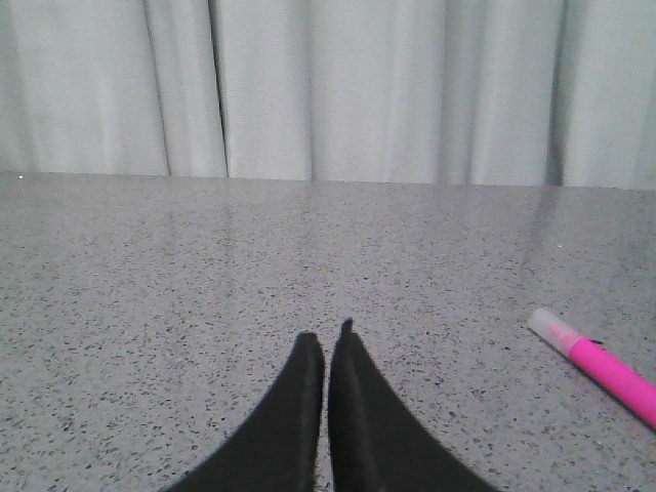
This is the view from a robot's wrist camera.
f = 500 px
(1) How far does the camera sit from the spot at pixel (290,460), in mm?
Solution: The camera is 67 millimeters from the spot at pixel (290,460).
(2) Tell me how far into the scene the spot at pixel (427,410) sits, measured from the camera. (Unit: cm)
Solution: Roughly 24.6 centimeters.
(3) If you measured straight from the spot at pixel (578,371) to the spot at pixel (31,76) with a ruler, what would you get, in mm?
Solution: About 625 millimeters, straight-line.
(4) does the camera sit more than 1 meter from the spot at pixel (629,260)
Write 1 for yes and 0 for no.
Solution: 0
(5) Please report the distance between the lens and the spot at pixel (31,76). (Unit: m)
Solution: I'd estimate 0.590 meters.
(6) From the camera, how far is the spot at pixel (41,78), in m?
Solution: 0.589 meters, roughly.
